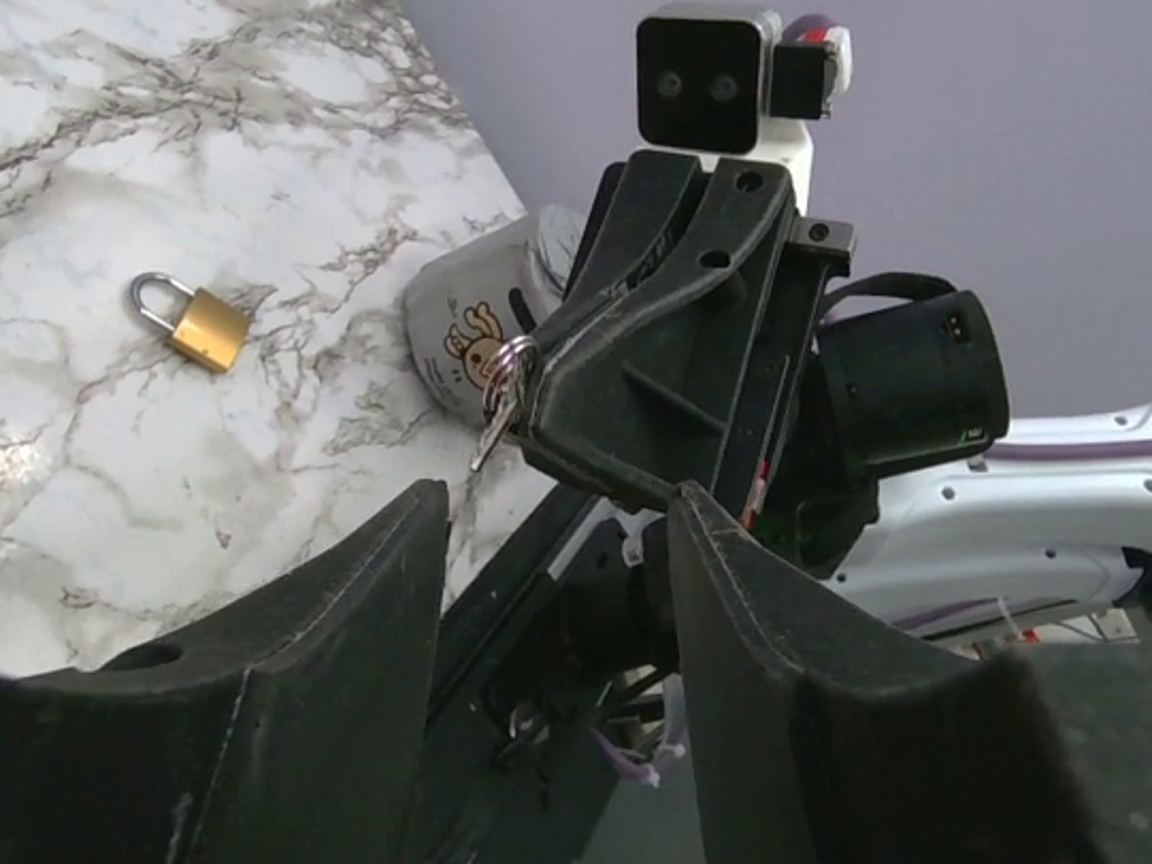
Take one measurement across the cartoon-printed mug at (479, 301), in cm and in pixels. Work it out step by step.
True size: about 12.6 cm
Edges: (426, 383), (536, 215)
Apparent size = sqrt((536 - 426)^2 + (383 - 215)^2) = 201 px
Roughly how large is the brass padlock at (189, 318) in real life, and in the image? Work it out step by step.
True size: about 5.8 cm
Edges: (132, 283), (238, 349)
Apparent size = sqrt((238 - 132)^2 + (349 - 283)^2) = 125 px
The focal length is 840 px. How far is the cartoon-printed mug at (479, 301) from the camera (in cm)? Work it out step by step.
Distance = focal length * true size / apparent size = 840 * 12.6 / 201 = 52.7 cm
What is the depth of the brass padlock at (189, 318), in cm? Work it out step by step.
Distance = focal length * true size / apparent size = 840 * 5.8 / 125 = 39.0 cm
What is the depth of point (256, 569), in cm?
40.0
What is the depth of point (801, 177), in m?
0.266
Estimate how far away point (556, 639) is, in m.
0.530
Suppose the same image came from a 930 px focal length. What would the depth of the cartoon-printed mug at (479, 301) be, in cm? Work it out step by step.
Distance = focal length * true size / apparent size = 930 * 12.6 / 201 = 58.3 cm
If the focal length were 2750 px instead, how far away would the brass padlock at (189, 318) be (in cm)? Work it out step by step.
Distance = focal length * true size / apparent size = 2750 * 5.8 / 125 = 127.6 cm
